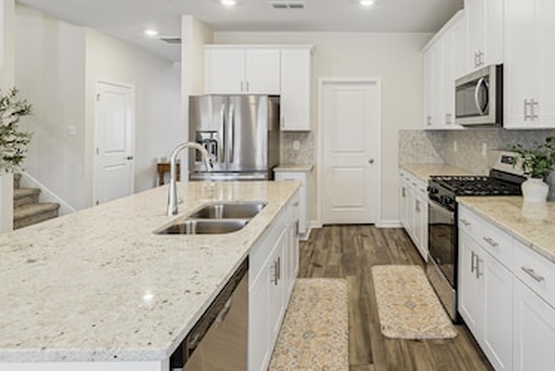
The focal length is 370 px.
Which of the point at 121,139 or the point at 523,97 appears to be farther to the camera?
the point at 121,139

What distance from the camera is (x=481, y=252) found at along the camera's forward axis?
197 cm

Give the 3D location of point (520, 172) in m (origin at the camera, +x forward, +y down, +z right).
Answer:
(2.45, -0.09, 1.77)

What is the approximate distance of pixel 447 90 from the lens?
3384mm

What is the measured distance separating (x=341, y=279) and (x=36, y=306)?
260 cm

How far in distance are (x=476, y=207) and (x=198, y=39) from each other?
3784 mm

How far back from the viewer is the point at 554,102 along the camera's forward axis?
1588mm

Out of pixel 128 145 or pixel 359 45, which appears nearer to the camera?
pixel 359 45

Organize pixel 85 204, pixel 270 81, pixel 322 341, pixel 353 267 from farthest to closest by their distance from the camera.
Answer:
1. pixel 85 204
2. pixel 270 81
3. pixel 353 267
4. pixel 322 341

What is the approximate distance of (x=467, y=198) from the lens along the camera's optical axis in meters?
2.25

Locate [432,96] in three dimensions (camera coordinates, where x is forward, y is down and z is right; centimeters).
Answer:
(401, -104, 182)

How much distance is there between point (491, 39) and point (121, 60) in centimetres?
562

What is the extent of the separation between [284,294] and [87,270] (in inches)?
58.2

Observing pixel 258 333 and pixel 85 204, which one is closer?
pixel 258 333

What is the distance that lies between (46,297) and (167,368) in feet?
1.40

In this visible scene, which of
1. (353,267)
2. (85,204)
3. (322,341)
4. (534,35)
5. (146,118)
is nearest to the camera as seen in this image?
(534,35)

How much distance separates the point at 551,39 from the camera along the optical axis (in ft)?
5.12

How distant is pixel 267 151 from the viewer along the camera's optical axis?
167 inches

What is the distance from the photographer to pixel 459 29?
9.61 feet

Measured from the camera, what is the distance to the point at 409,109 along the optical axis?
15.4 ft

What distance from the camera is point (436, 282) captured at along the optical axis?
2861 mm

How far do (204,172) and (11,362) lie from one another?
345cm

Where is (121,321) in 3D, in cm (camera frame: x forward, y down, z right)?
(98, 29, -33)
